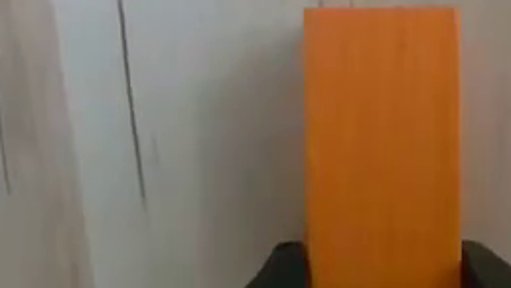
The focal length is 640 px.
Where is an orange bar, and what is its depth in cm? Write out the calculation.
Location: (381, 52)
Edge pixels: (308, 243), (460, 243)
Size in the image = 460 − 308 = 152 px
Actual size ≈ 2.1 cm
Depth = focal length × actual size ÷ size in the image = 640 × 2.1 ÷ 152 = 8.8 cm
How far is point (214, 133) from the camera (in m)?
0.098
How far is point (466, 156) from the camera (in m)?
0.098
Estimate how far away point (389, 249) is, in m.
0.089
